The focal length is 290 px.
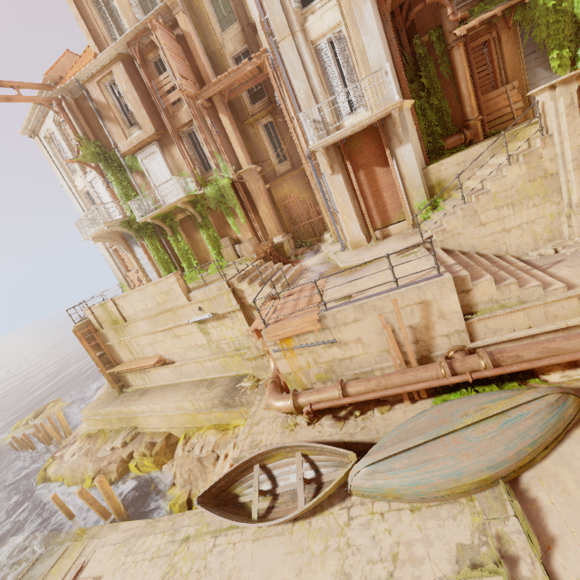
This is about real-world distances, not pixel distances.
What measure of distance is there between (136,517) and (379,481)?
13.3 meters

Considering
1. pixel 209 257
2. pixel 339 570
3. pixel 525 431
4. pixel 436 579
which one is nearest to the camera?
pixel 436 579

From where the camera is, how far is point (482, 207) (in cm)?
914

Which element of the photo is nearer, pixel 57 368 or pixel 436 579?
pixel 436 579

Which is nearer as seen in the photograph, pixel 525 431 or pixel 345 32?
pixel 525 431

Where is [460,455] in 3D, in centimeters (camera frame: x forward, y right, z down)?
(585, 344, 333)

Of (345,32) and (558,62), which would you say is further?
(558,62)

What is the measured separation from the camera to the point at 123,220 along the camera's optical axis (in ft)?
60.6

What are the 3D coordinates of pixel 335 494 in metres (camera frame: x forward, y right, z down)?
(7.54, 1.19, 5.31)

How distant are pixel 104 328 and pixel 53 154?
13.2m

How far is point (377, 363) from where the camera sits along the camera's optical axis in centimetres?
838

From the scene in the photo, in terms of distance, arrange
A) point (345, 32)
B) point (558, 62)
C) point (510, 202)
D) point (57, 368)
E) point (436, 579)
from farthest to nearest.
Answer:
point (57, 368)
point (558, 62)
point (345, 32)
point (510, 202)
point (436, 579)

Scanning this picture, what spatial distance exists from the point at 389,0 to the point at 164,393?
1967 cm

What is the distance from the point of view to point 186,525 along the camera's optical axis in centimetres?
973

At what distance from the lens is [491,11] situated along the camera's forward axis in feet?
33.8

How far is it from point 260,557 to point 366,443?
3.84 meters

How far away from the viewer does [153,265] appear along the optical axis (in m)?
19.7

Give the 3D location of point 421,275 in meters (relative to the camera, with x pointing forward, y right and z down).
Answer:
(7.84, 3.57, -0.40)

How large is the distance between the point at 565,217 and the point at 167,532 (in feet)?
53.8

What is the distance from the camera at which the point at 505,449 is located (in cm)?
566

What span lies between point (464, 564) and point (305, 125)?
12.3 m

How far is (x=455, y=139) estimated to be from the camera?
11906 mm

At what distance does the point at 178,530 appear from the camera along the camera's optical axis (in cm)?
984
